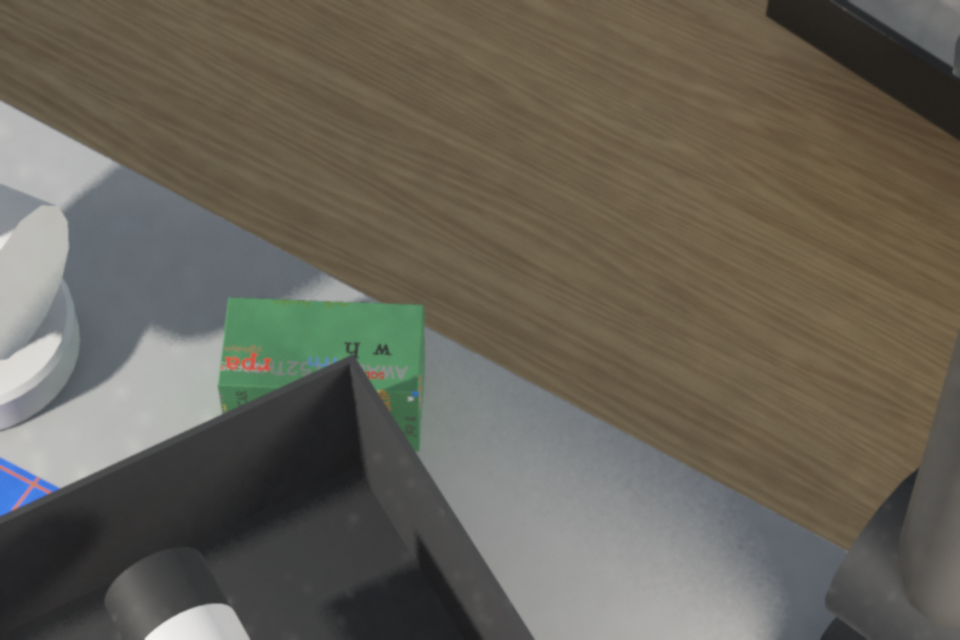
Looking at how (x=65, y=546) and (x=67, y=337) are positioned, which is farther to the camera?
(x=67, y=337)

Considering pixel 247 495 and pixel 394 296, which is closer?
pixel 247 495

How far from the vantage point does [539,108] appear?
8.000ft

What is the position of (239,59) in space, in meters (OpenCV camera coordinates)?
(-0.260, -0.282, 2.473)

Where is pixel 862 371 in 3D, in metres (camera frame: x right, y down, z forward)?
(0.377, 0.051, 2.254)

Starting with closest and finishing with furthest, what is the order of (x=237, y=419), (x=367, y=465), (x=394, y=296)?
(x=237, y=419), (x=367, y=465), (x=394, y=296)

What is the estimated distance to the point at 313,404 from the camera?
1.339 m

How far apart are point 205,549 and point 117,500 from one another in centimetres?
9.7

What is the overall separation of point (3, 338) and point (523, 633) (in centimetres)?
37.4

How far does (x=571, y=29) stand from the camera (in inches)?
98.48

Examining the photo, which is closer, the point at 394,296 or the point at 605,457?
the point at 605,457

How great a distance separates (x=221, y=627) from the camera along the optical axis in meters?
1.228

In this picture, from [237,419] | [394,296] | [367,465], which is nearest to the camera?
[237,419]

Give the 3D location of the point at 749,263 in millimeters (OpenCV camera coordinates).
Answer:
(274, -58, 2327)

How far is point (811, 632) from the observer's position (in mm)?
1364

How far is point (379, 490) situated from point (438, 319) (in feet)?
2.943

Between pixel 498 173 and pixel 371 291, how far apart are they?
199mm

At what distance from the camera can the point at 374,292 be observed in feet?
7.552

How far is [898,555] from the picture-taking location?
1182 millimetres

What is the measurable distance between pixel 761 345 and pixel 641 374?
12.6 cm

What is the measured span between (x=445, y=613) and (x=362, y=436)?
0.117 meters

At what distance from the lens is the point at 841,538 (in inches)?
84.60

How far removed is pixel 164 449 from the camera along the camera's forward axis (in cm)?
129.3
